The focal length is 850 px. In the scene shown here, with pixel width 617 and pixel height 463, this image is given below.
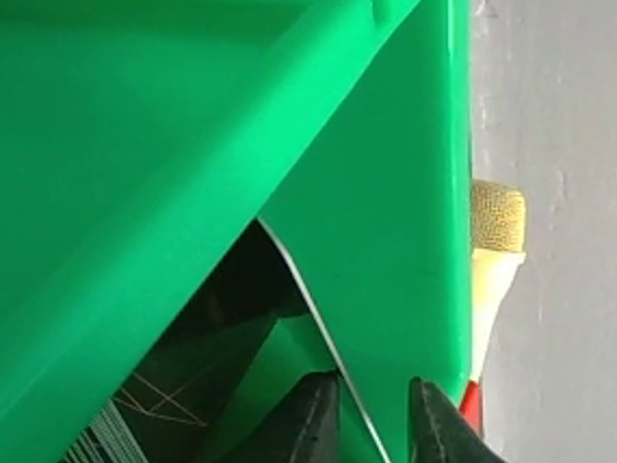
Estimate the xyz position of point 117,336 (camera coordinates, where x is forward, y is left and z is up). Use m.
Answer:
(0.076, 0.017, -0.009)

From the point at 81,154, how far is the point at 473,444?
0.060 metres

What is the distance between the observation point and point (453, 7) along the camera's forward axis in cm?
14.1

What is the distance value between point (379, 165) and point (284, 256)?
3.8 cm

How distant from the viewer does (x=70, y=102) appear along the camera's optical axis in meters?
0.113

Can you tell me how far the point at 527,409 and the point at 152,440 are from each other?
0.516 metres

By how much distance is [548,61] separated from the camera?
433mm

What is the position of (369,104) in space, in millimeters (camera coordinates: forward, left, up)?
(156, -11, 23)

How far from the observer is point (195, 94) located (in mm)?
108

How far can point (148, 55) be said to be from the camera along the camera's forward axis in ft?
0.389

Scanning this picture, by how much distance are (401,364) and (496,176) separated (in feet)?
1.033

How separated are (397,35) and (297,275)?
0.071m

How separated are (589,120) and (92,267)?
0.412 m

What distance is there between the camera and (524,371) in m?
0.608

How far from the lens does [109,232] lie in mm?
78

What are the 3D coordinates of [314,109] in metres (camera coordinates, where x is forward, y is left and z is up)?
(0.103, -0.001, 0.014)

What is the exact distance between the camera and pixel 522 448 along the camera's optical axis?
26.71 inches

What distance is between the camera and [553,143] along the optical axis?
466 millimetres

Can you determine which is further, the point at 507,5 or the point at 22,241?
the point at 507,5
